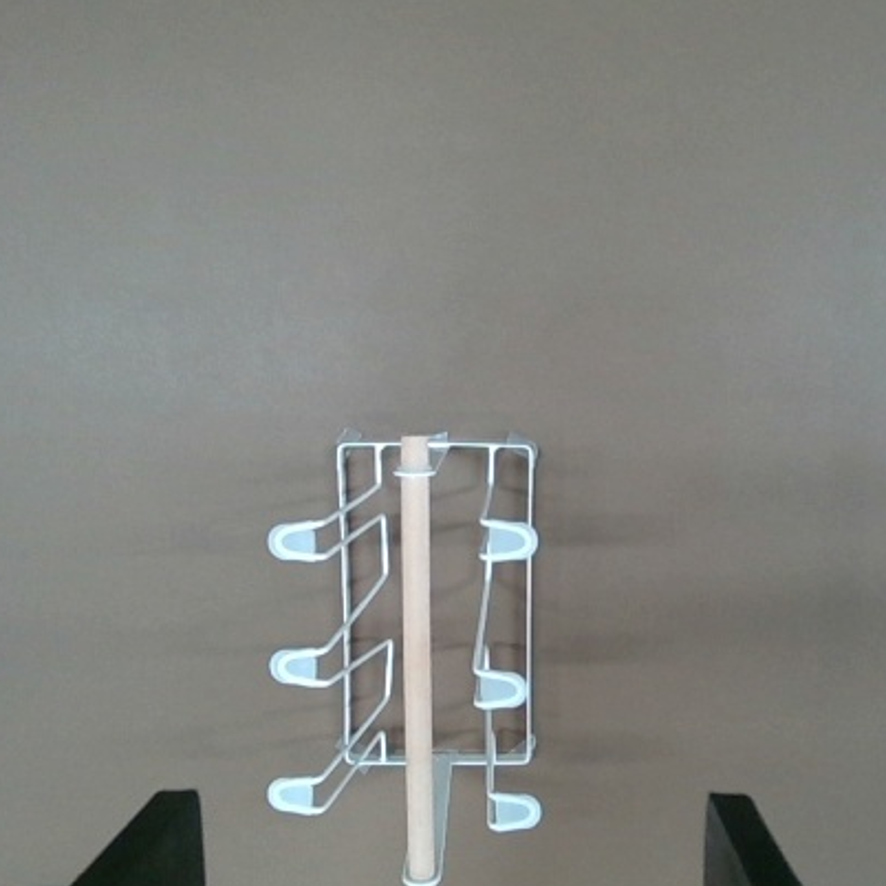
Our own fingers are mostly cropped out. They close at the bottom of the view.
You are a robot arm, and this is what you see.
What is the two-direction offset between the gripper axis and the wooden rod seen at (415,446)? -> Left by 3.5 centimeters; up by 7.6 centimeters.
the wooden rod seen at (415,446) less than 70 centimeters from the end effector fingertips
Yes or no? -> Yes.
